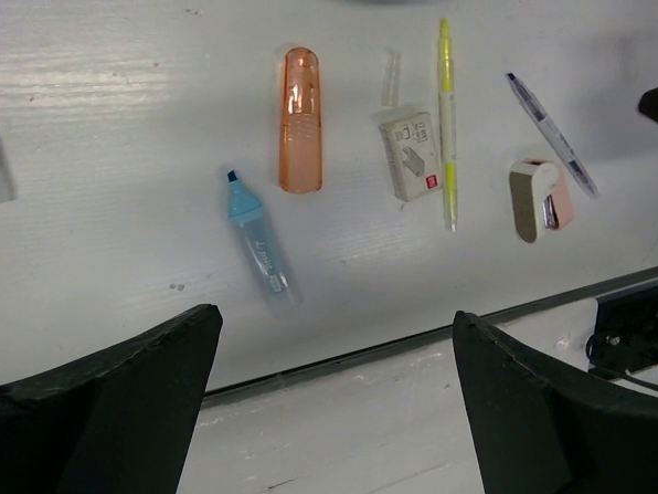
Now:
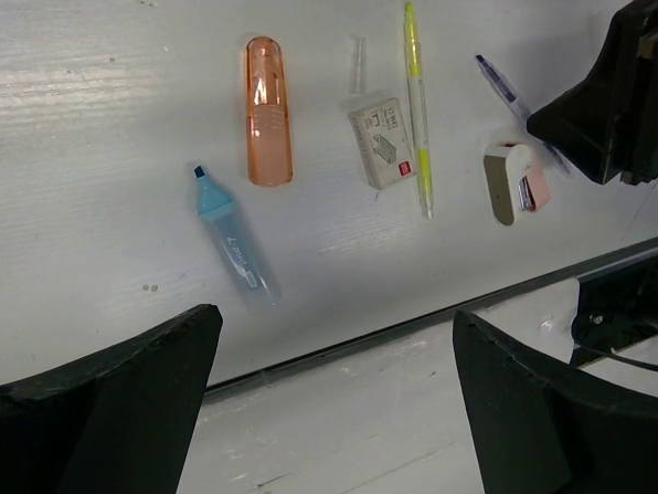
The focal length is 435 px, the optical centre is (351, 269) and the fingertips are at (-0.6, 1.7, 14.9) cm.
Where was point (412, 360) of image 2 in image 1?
[427, 372]
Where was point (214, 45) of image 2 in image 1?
[254, 54]
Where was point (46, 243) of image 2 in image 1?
[82, 239]
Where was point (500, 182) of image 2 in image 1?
[525, 199]
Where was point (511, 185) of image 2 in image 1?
[536, 202]
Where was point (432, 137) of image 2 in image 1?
[460, 152]
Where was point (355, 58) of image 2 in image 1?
[389, 72]
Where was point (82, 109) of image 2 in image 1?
[124, 111]
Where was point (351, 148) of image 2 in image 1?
[380, 159]
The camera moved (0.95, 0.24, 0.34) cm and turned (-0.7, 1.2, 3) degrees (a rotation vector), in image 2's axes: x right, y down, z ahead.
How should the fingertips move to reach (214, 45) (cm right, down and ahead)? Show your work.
Match in image 1: (254, 54)
Lens distortion: small
Corrected for the turn = (254, 54) rotated by (0.7, -1.2, -3) degrees = (232, 52)
Parallax in x = 232 - 214 = 18 px
Pixels from centre = 232 - 351 = -119 px
Depth = (focal length × move right - pixels from centre × move ahead) / parallax = (435 × 0.95 - (-119) × 0.34) / 18 = (413.25 - (-40.46)) / 18 = 453.71 / 18 = 25.2 cm
Right of the camera = (x - centre x) × depth / focal length = (214 - 351) × 25.2 / 435 = -7.9 cm
Down from the camera = (y - centre y) × depth / focal length = (45 - 269) × 25.2 / 435 = -13.0 cm
From the fingertips = (right, down, depth) - fingertips = (-7.9, -13.0, 25.2) - (-0.6, 1.7, 14.9) = (-7.3, -14.7, 10.3) cm
Between the fingers? no
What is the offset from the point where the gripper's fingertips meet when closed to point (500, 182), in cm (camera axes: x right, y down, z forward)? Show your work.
Match in image 1: (525, 199)
Lens distortion: small
Corrected for the turn = (525, 199) rotated by (0.7, -1.2, -3) degrees = (511, 185)
Parallax in x = 511 - 500 = 11 px
Pixels from centre = 511 - 351 = 160 px
Depth = (focal length × move right - pixels from centre × move ahead) / parallax = (435 × 0.95 - 160 × 0.34) / 11 = (413.25 - 54.4) / 11 = 358.85 / 11 = 32.6 cm
Right of the camera = (x - centre x) × depth / focal length = (500 - 351) × 32.6 / 435 = 11.2 cm
Down from the camera = (y - centre y) × depth / focal length = (182 - 269) × 32.6 / 435 = -6.5 cm
From the fingertips = (right, down, depth) - fingertips = (11.2, -6.5, 32.6) - (-0.6, 1.7, 14.9) = (11.8, -8.2, 17.7) cm
Between the fingers? no
